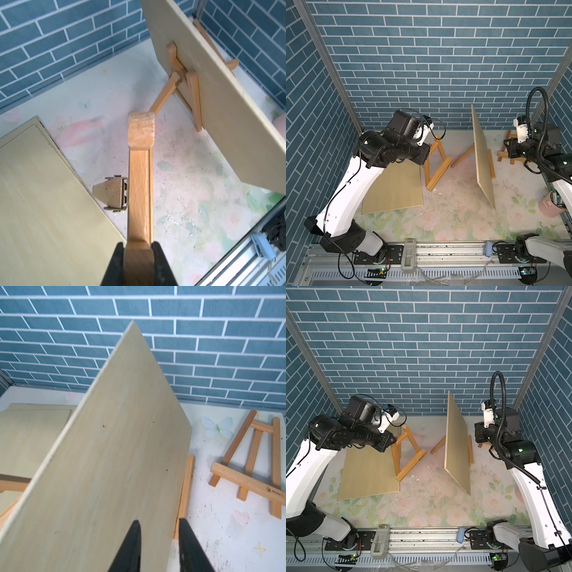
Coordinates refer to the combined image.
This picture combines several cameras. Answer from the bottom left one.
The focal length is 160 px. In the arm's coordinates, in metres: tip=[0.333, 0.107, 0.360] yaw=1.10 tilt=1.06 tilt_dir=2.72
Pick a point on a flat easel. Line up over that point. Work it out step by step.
Flat easel: at (253, 481)
Where the gripper would land: (165, 543)
Offset right in the picture ≈ 0.223 m
Offset up in the picture ≈ 0.126 m
Picture right, in the arm's axes = (cos(yaw), sin(yaw)) = (cos(1.10), sin(1.10)) = (0.454, 0.891)
Picture up, in the arm's axes = (-sin(yaw), cos(yaw)) = (-0.891, 0.454)
Move = offset right × picture right + offset up × picture up = 0.223 × (0.454, 0.891) + 0.126 × (-0.891, 0.454) = (-0.011, 0.256) m
New position = tip + move = (0.333, 0.107) + (-0.011, 0.256) = (0.322, 0.363) m
Distance to move = √((-0.011)² + 0.256²) = 0.256 m
Lined up to begin with (within 0.02 m)? 0.256 ≥ 0.02, so no
